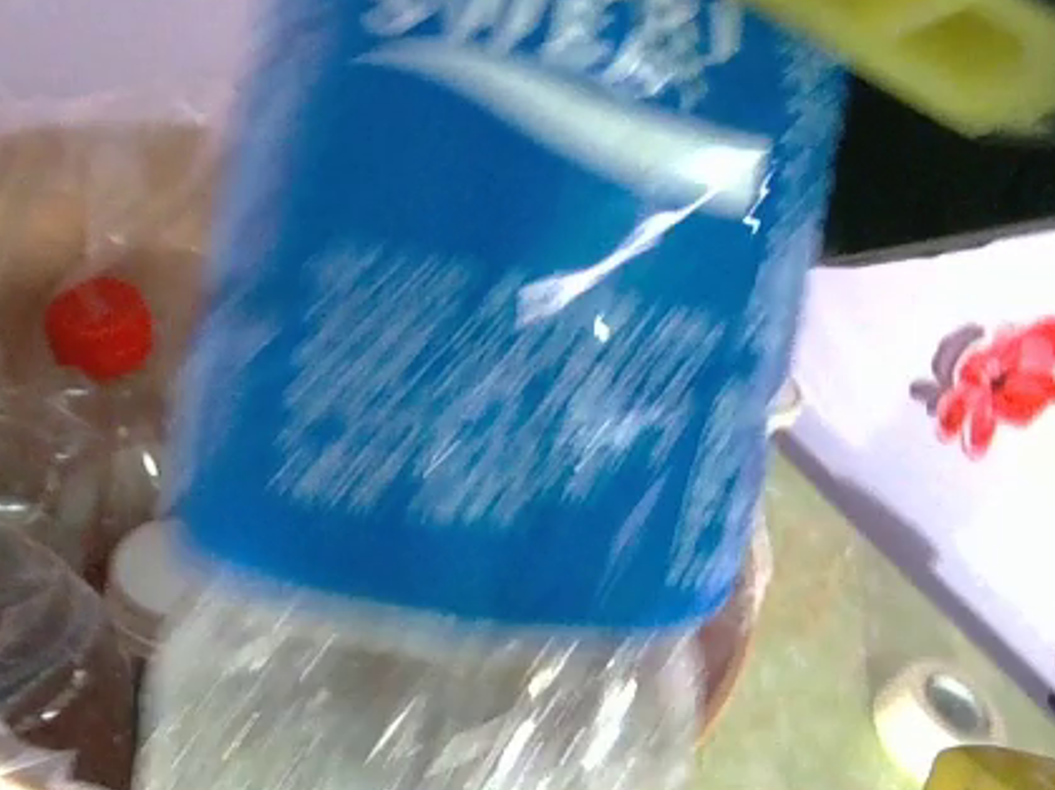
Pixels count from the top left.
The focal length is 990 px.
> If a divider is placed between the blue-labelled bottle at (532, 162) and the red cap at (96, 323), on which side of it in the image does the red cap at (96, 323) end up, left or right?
left
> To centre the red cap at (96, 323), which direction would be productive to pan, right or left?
left
